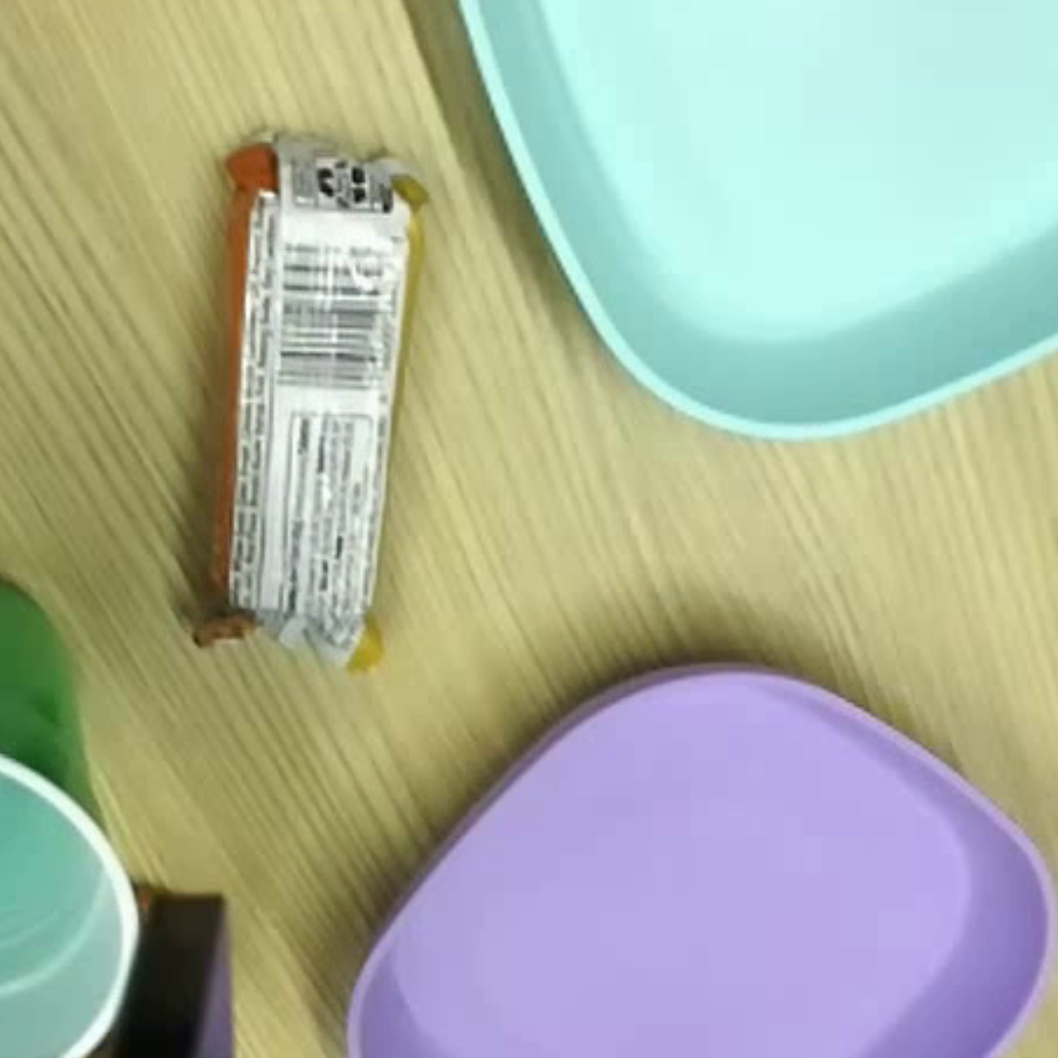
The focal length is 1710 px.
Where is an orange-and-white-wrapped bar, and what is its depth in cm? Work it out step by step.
Position in the image: (319, 394)
Endpoints: (224, 391), (392, 409)
Apparent size = √((392 − 224)² + (409 − 391)²) = 169 px
Real size ≈ 3.9 cm
Distance from the camera = focal length × real size / apparent size = 1710 × 3.9 / 169 = 39.5 cm
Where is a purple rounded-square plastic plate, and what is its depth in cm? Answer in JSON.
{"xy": [705, 946], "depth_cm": 51.4}
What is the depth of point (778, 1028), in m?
0.533
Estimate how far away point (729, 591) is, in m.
0.459
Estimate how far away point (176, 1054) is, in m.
0.129
